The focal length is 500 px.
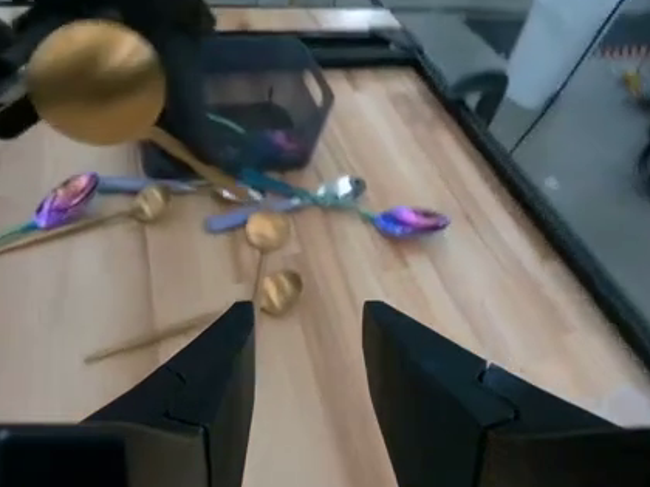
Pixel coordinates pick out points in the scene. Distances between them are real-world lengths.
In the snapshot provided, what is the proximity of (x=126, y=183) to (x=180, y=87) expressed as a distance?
0.288 meters

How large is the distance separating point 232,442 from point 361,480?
0.298m

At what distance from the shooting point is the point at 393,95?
2.233 feet

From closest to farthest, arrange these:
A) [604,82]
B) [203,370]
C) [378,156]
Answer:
[203,370]
[378,156]
[604,82]

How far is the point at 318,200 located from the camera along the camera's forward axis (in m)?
0.506

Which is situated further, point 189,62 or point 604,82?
point 604,82

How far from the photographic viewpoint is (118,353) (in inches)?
14.21

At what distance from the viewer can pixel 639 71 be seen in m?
2.992

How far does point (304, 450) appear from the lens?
0.346 metres

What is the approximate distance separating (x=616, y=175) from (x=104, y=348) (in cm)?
237.8

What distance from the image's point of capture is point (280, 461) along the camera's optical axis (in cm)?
33.8

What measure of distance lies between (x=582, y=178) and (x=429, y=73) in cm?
174.8

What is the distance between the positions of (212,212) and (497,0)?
3.584 meters

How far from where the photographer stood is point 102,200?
0.456 metres

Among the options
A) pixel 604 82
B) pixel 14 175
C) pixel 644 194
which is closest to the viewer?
pixel 14 175

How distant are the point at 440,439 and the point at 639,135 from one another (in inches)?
114.41

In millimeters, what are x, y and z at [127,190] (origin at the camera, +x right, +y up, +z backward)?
(-191, 51, -465)

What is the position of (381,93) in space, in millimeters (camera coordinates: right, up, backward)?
(73, 201, -678)

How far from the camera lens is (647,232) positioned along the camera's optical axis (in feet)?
6.652

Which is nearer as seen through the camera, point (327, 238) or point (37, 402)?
point (37, 402)

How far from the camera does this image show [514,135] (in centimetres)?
234.2

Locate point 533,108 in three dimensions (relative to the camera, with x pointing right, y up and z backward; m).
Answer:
(0.993, 0.650, -2.518)
